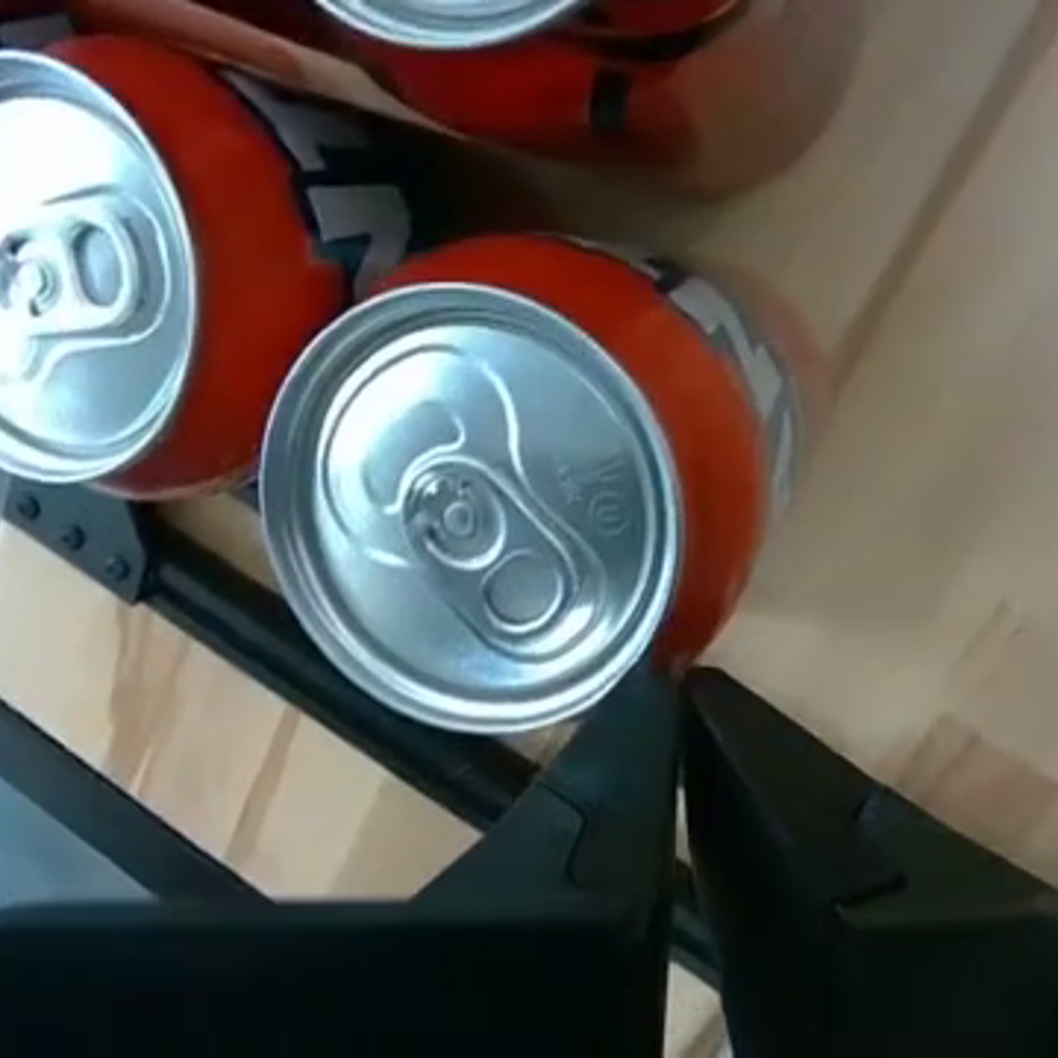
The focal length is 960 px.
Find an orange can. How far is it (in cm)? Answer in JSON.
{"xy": [545, 415], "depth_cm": 10.6}
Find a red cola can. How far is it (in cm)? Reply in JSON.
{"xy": [142, 210], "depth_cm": 11.6}
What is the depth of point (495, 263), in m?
0.11
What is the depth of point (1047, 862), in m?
0.27
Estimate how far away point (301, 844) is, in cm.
35.6
